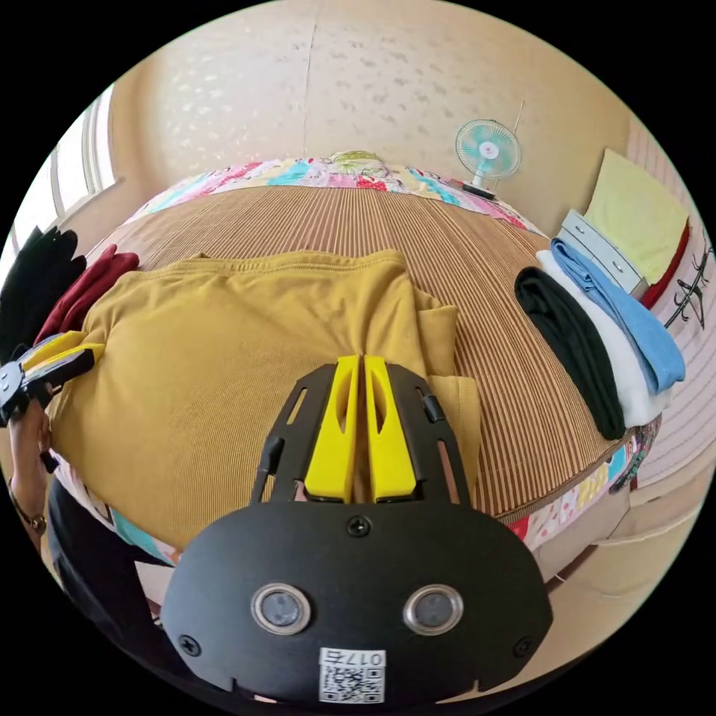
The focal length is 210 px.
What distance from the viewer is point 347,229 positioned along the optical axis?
14.17 inches

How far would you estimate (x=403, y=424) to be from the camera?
0.081 meters

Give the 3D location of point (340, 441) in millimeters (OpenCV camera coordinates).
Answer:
(-7, 28, 73)

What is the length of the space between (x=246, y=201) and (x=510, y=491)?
79.3 cm

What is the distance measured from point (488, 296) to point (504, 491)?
11.11 inches

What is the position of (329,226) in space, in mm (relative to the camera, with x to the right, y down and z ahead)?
(-60, -278, 361)

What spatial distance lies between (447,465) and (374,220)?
1.603 ft

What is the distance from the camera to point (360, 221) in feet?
1.273

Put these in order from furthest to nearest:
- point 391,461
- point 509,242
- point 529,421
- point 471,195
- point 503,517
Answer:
point 471,195, point 509,242, point 529,421, point 503,517, point 391,461

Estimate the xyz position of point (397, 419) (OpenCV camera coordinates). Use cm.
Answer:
(1.6, 2.2, 8.3)

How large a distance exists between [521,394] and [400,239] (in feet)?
1.095

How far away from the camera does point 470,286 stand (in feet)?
0.976

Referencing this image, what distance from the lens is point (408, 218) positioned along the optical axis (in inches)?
17.01

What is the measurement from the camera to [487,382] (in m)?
0.204

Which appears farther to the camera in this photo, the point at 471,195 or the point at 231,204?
the point at 471,195

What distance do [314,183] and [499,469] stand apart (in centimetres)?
92.7

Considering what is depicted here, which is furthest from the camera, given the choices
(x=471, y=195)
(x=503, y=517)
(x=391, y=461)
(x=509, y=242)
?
(x=471, y=195)

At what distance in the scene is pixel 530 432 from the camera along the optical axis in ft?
0.581

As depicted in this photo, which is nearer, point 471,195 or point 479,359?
point 479,359

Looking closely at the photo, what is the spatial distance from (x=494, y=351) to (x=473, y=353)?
0.036 m

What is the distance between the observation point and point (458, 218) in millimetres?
504

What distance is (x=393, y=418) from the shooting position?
0.273 feet

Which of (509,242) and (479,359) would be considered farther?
(509,242)
